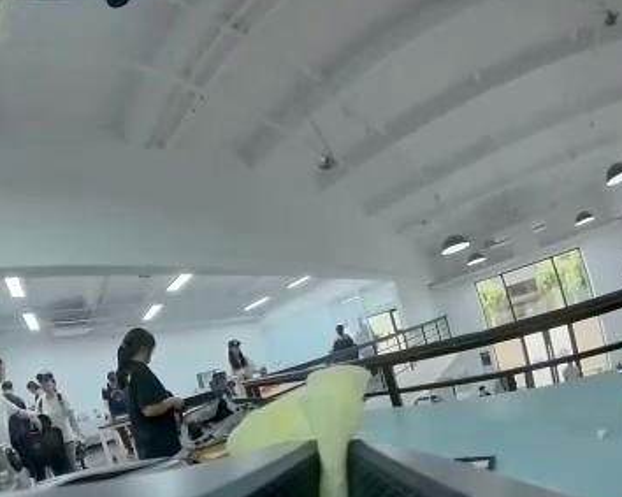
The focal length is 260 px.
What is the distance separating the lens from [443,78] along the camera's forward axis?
10.095ft

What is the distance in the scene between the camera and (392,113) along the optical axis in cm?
361.4

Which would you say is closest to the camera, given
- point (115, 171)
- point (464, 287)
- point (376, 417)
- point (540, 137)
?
point (376, 417)

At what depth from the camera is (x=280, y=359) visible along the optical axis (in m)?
5.811

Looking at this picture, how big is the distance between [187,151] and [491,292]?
7220mm

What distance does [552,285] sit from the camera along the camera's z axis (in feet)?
16.220

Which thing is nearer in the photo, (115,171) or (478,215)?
(115,171)

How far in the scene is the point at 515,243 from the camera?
18.989 feet

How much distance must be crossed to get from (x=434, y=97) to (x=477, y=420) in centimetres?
407.9

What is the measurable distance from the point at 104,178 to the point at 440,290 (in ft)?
23.864

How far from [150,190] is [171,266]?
0.811m

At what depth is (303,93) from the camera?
9.724ft

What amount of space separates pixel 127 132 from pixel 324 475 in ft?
10.681

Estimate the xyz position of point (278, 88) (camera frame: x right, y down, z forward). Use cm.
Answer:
(-37.7, -179.1, 281.5)

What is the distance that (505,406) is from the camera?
730 millimetres

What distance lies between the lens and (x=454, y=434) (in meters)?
0.667

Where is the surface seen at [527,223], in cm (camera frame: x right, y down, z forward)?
(568.6, -91.0, 572.3)

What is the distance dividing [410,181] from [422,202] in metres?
0.829

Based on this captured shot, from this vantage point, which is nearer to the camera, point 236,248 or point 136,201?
point 136,201

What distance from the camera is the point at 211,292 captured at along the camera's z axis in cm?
607.3

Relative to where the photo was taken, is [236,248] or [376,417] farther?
[236,248]

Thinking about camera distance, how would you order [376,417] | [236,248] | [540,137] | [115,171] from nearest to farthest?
[376,417] < [115,171] < [236,248] < [540,137]

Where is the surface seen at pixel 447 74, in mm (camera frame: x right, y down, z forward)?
(1713, -2392, 3016)
